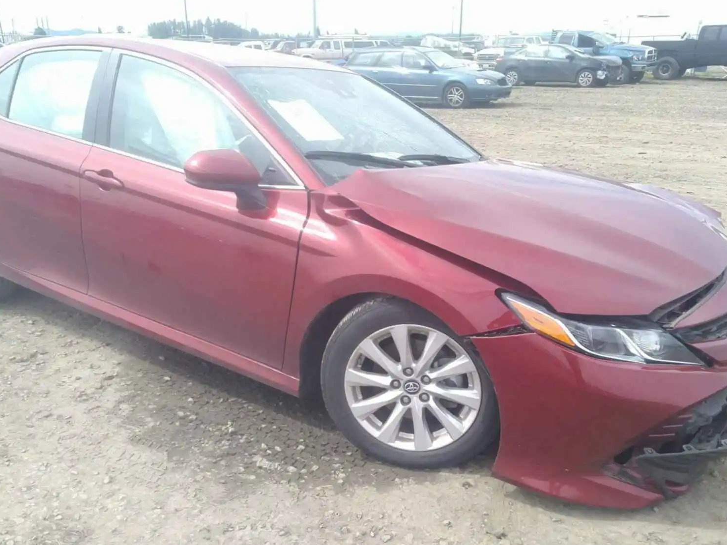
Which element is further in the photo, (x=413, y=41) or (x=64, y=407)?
(x=413, y=41)

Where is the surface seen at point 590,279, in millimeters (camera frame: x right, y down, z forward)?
(768, 26, 2419)

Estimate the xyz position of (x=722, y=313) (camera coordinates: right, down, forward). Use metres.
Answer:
(1.27, 0.15, 2.55)

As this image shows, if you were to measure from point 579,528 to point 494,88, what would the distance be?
16458mm

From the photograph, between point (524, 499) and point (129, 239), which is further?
point (129, 239)

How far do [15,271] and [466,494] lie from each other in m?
2.71

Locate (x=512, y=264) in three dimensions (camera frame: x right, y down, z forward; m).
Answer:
(0.51, -0.03, 2.46)

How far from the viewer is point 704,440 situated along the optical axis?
2.42 metres

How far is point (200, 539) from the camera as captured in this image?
2.39 metres

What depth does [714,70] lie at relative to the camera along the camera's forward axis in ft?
112

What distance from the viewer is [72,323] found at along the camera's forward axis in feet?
13.5

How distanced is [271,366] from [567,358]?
1234 mm

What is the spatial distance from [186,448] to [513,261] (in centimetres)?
154

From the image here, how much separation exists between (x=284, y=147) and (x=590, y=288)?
1357 millimetres

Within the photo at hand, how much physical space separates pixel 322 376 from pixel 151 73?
1697 mm

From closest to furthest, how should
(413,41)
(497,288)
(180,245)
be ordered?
1. (497,288)
2. (180,245)
3. (413,41)

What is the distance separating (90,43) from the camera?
145 inches

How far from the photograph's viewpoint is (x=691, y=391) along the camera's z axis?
7.62 ft

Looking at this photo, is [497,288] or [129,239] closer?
[497,288]

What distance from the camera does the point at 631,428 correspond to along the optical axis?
234 centimetres

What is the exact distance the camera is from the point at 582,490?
2459 millimetres

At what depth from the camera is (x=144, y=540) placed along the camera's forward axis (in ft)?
7.81

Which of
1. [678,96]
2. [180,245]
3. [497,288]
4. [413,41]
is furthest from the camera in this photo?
[413,41]
